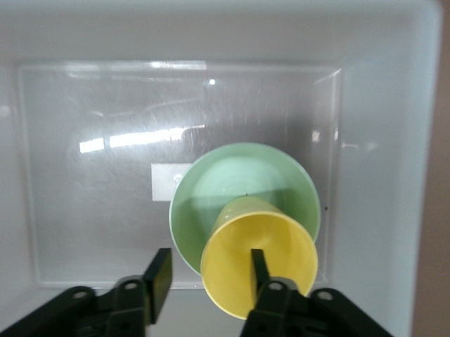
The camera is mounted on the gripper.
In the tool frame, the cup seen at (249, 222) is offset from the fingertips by three centimetres right, one centimetre up and nine centimetres forward.
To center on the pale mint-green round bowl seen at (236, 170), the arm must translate right.
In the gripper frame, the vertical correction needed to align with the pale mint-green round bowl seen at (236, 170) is five centimetres up.
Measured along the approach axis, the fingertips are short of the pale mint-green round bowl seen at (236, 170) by ten centimetres.
